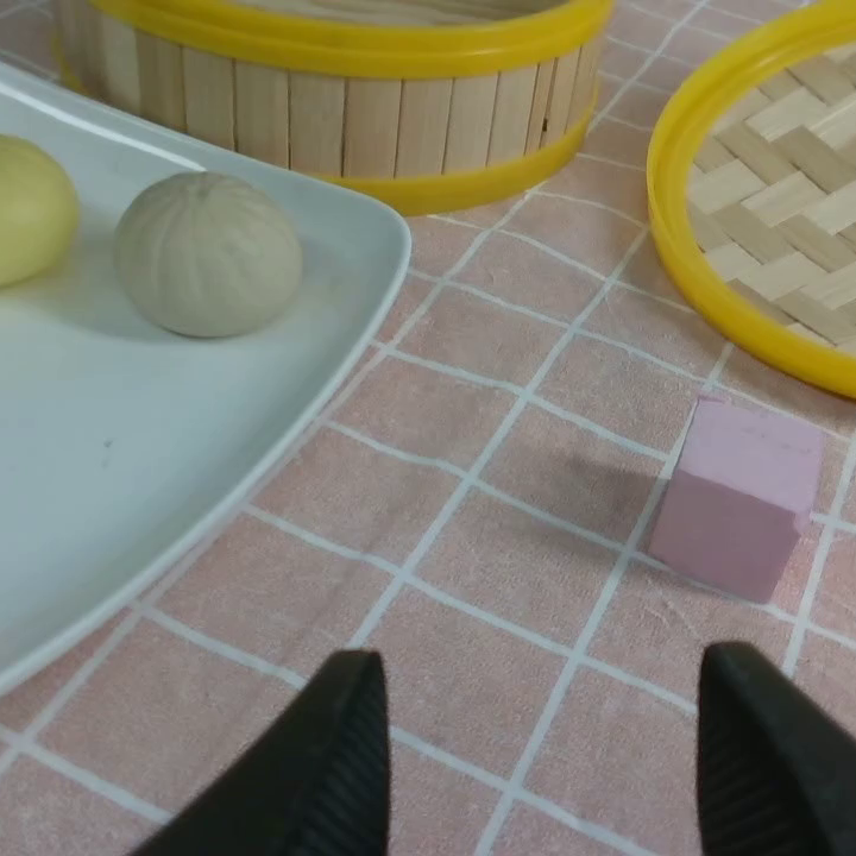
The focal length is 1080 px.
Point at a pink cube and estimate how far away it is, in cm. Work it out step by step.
Position in the image: (741, 495)
Endpoints: (709, 585), (770, 413)
Size in the image = √((770 − 709)² + (585 − 413)²) = 182 px
True size ≈ 4.8 cm
Depth = focal length × true size / size in the image = 1080 × 4.8 / 182 = 28.5 cm
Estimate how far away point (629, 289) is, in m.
0.382
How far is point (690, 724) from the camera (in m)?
0.256
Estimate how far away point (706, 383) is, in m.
0.349
